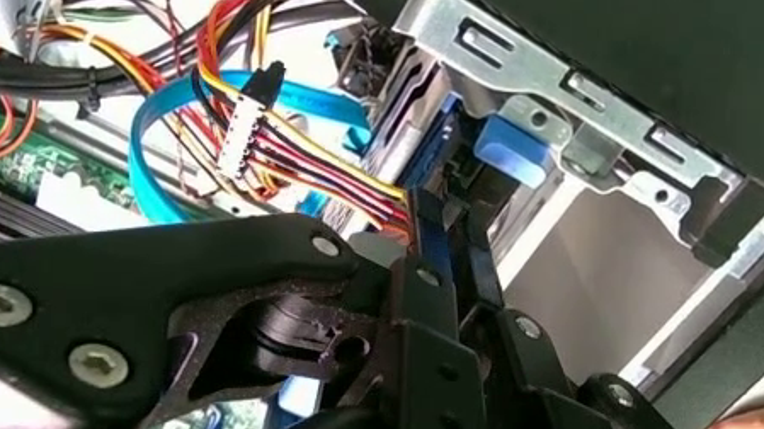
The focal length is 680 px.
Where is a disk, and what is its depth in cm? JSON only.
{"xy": [419, 108], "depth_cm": 17.7}
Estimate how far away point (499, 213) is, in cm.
17.1
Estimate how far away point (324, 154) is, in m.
0.156
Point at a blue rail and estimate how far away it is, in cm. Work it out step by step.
Location: (513, 150)
Endpoints: (480, 133), (545, 171)
Apparent size = √((545 − 480)² + (171 − 133)²) = 75 px
Physical size ≈ 1.7 cm
Depth = focal length × physical size ÷ apparent size = 680 × 1.7 ÷ 75 = 15.4 cm
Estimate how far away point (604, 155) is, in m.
0.162
